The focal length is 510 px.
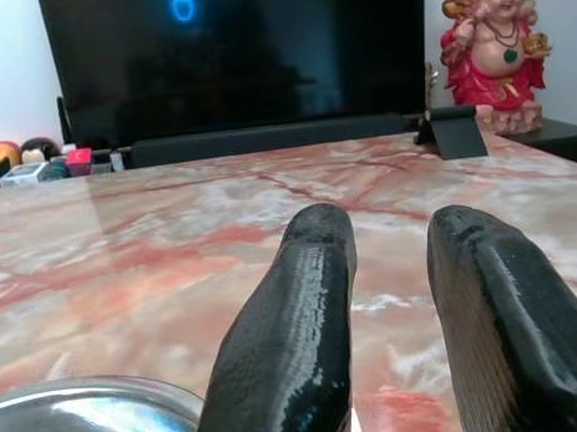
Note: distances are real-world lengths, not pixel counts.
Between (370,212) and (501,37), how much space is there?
118.9 cm

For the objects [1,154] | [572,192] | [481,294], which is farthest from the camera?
[1,154]

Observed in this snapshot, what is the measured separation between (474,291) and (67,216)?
0.635 metres

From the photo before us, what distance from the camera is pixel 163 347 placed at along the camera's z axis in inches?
12.95

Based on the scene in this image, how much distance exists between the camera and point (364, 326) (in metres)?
0.325

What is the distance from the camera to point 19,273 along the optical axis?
47.5 cm

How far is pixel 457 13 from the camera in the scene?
1505mm

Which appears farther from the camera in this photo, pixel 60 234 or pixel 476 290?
pixel 60 234

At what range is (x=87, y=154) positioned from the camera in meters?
1.409

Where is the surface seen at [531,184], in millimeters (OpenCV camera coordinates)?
(277, -36, 556)

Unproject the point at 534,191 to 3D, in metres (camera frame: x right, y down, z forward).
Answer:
(0.268, -0.028, 0.533)

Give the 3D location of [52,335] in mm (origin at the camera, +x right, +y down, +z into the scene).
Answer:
(-167, 85, 359)

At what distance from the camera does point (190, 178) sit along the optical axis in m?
0.733

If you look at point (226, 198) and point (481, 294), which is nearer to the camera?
point (481, 294)

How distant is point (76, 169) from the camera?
137.9cm

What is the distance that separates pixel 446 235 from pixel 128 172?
0.790 meters

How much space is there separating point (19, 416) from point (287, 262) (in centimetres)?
19.4

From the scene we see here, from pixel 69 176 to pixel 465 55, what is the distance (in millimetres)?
1187

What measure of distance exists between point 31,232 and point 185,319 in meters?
0.320

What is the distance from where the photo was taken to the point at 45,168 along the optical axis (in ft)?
4.415

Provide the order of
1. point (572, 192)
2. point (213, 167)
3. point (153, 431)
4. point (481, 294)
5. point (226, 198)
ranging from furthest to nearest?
point (213, 167) → point (226, 198) → point (572, 192) → point (153, 431) → point (481, 294)

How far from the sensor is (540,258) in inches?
2.85

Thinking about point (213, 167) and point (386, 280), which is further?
point (213, 167)
